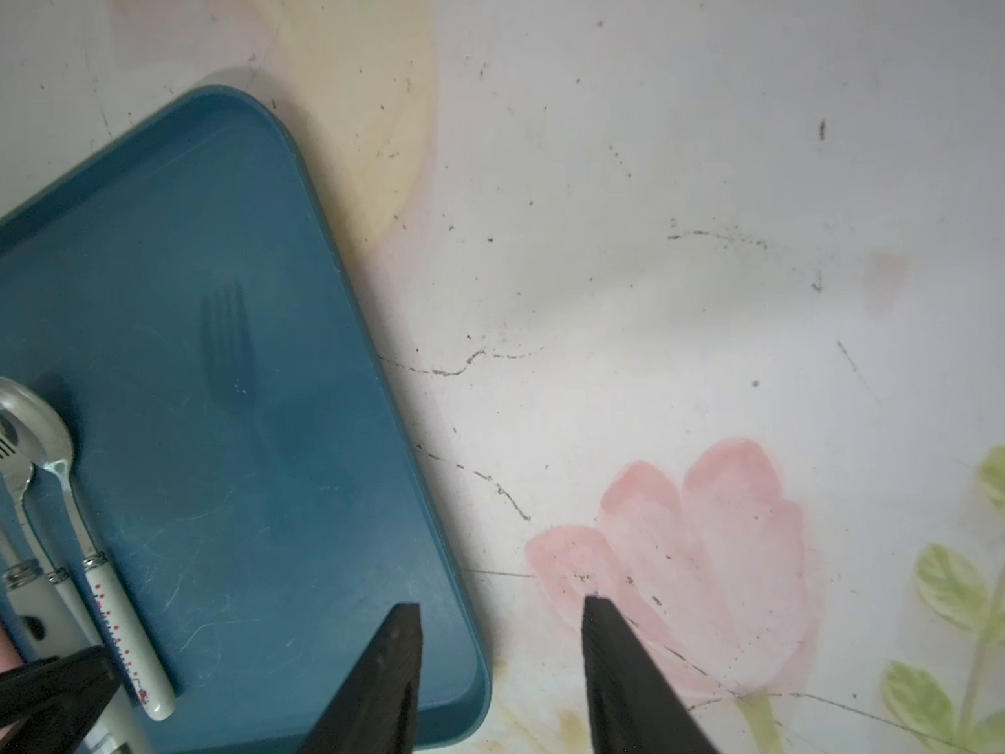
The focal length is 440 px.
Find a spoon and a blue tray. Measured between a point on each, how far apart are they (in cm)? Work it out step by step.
Spoon: at (31, 424), depth: about 20.6 cm
Blue tray: at (156, 294), depth: about 19.6 cm
Difference in the image plane: about 8.8 cm
Depth difference = 20.6 - 19.6 = 1.0 cm
Distance = sqrt(difference in the image plane^2 + depth difference^2) = sqrt(8.8^2 + 1.0^2) = 8.9 cm
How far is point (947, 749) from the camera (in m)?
0.160
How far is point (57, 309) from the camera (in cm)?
20.9
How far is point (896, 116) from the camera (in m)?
0.131
